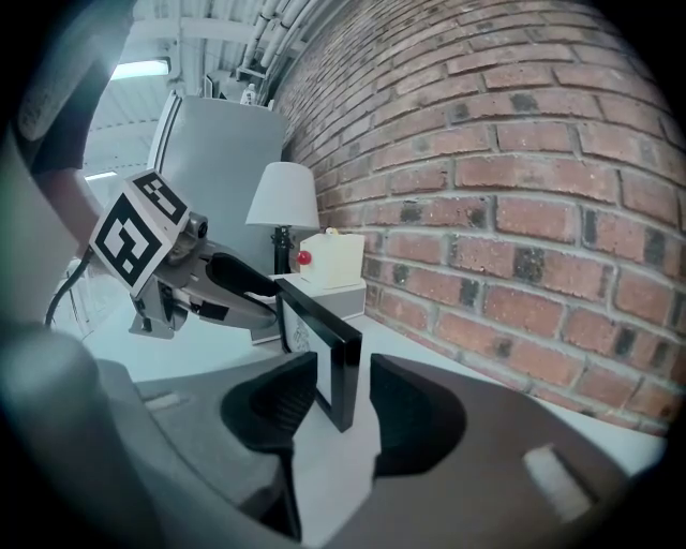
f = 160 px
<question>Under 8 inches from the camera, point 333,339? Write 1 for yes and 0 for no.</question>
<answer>1</answer>
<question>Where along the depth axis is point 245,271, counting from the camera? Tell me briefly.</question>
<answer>Maybe 7.0 inches.</answer>
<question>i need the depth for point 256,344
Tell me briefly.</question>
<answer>The depth is 8.8 inches.</answer>
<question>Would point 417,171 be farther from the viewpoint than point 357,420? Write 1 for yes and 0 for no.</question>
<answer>1</answer>
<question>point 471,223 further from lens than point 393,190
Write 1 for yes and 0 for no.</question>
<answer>0</answer>
